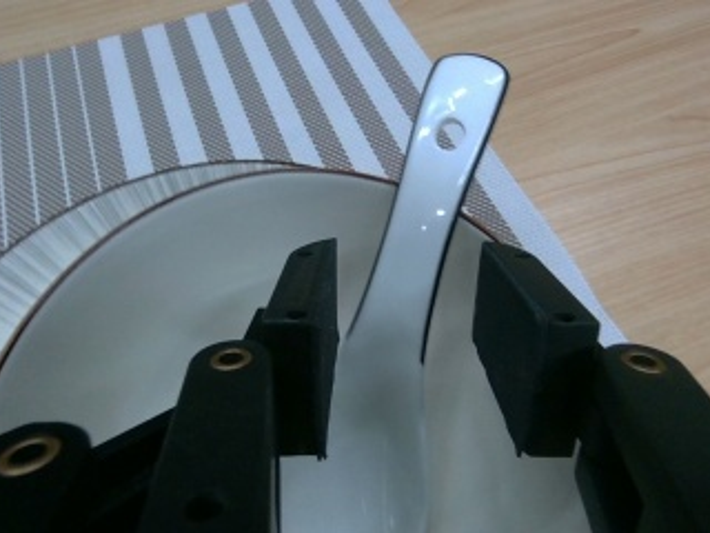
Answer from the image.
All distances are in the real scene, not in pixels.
(1) How far is pixel (571, 227) away from pixel (123, 414)?
Solution: 16.8 cm
(2) Pixel (231, 89): how much farther than pixel (123, 414)?
Solution: 11.4 cm
(3) distance camera pixel (615, 236)
Solution: 18.8 cm
(4) Please estimate how far pixel (615, 236) lies from pixel (231, 89).
Solution: 18.2 cm
(5) How far does the camera sit from pixel (120, 178)?
Solution: 20.7 cm
(6) Is it pixel (318, 183) or pixel (571, 227) that's closer to the camera?
Solution: Pixel (318, 183)
